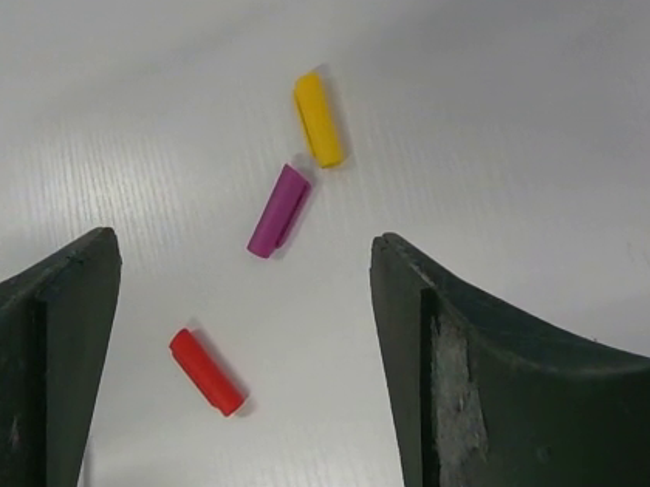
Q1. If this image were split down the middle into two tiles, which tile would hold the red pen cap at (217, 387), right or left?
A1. Left

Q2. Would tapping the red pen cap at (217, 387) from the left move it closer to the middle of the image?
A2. Yes

